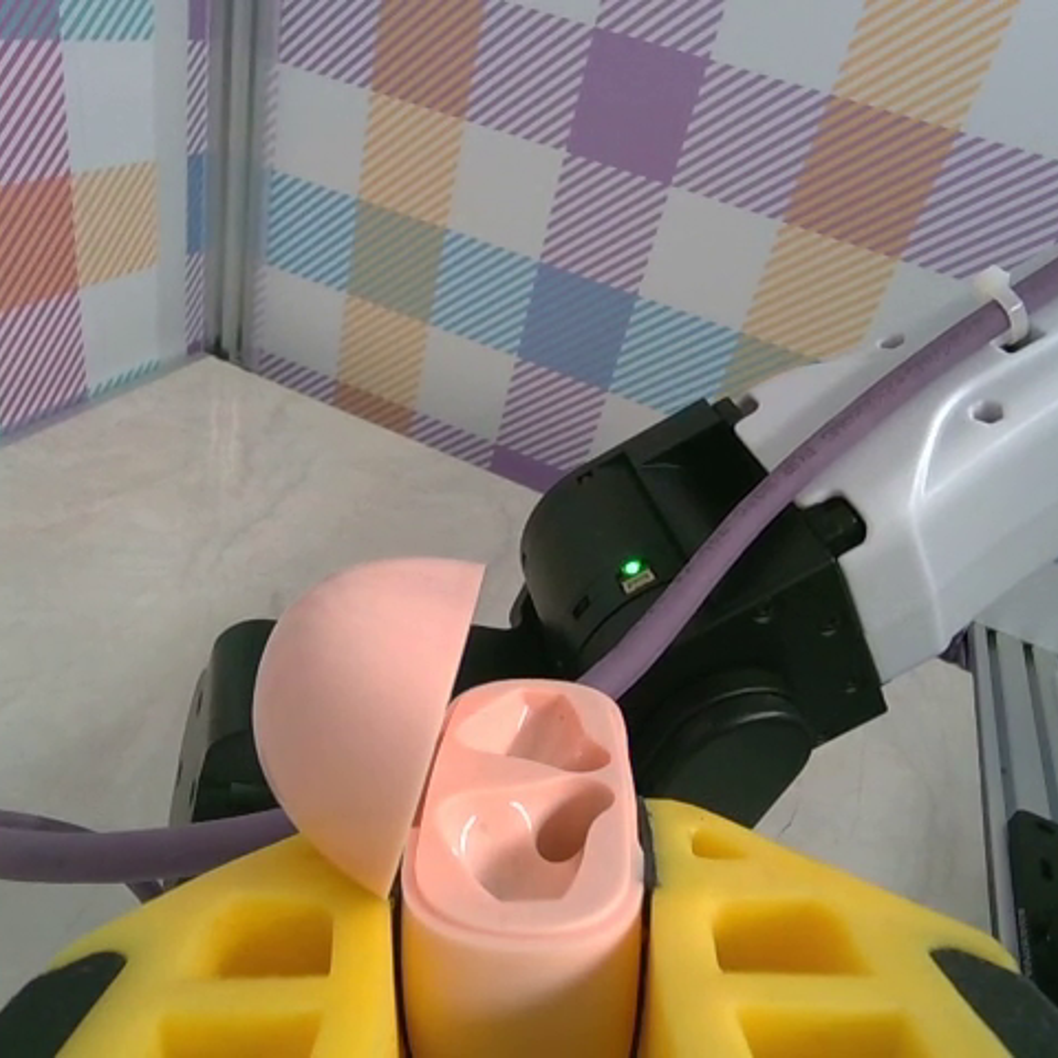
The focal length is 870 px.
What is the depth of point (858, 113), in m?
0.59
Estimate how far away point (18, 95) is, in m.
0.57
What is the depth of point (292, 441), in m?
0.71
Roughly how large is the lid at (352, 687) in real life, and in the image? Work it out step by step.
Real size ≈ 2.6 cm
Edge pixels: (309, 838), (389, 561)
Size in pixels = √((389 - 309)² + (838 - 561)²) = 288 px
